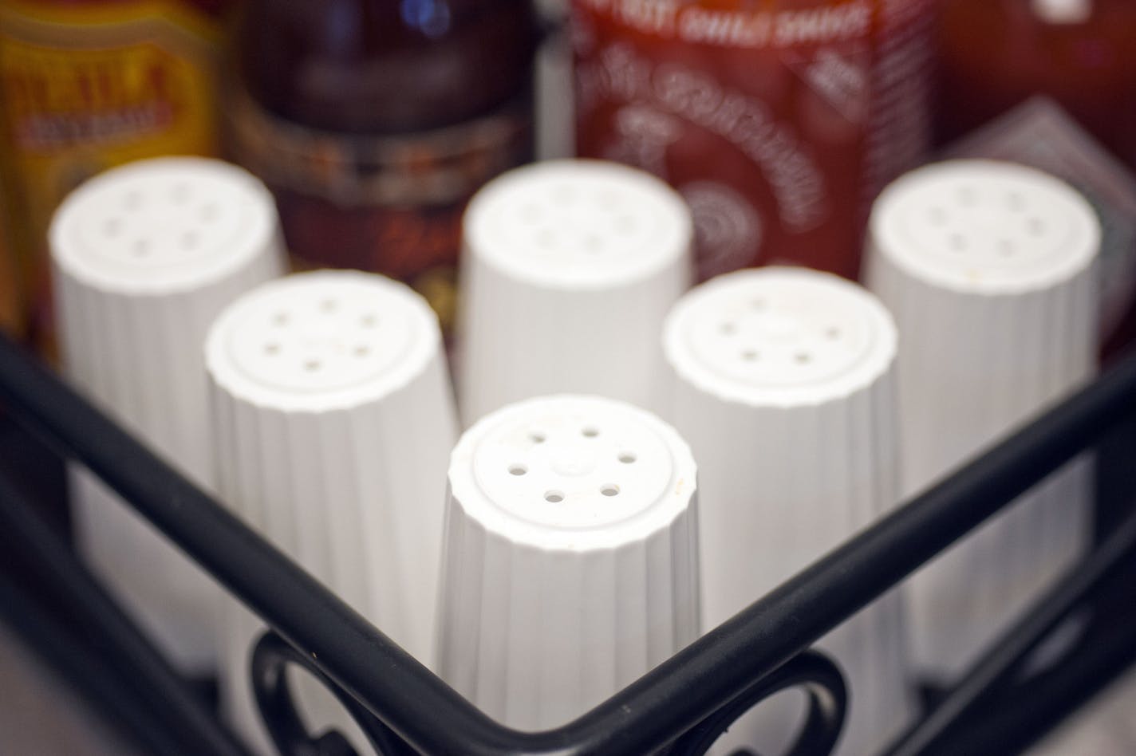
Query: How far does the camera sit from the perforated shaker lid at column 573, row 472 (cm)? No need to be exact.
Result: about 28 centimetres
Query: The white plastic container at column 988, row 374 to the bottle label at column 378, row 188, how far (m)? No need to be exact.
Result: about 0.12 metres
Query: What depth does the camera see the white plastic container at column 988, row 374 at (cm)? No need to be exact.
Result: about 34 centimetres
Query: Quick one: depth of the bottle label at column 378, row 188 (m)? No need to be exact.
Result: about 0.38 metres
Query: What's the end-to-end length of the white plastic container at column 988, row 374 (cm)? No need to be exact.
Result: about 9 centimetres
